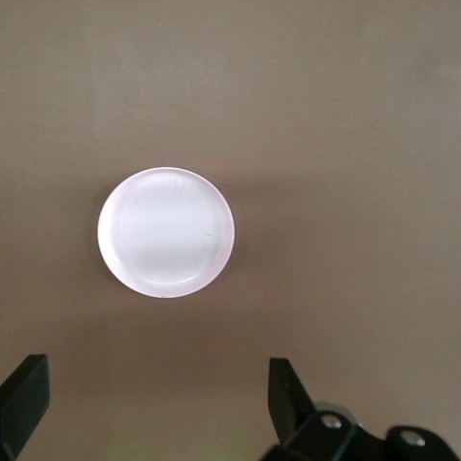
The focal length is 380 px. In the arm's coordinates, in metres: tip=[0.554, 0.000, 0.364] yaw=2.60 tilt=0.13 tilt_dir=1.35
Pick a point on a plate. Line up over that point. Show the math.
Plate: pixel (166, 222)
Going straight down, the gripper lands at: (165, 211)
Offset right in the image ≈ 0.001 m
Offset up in the image ≈ -0.017 m
Image right, in the arm's axes = (cos(yaw), sin(yaw)) = (cos(2.60), sin(2.60)) = (-0.857, 0.516)
Image up, in the arm's axes = (-sin(yaw), cos(yaw)) = (-0.516, -0.857)
Move = offset right × image right + offset up × image up = 0.001 × (-0.857, 0.516) + (-0.017) × (-0.516, -0.857) = (0.008, 0.015) m
Target = tip + move = (0.554, 0.000) + (0.008, 0.015) = (0.562, 0.015) m
Length of the move = √(0.008² + 0.015²) = 0.017 m
Already lined up (within 0.02 m)? 0.017 < 0.02, so yes
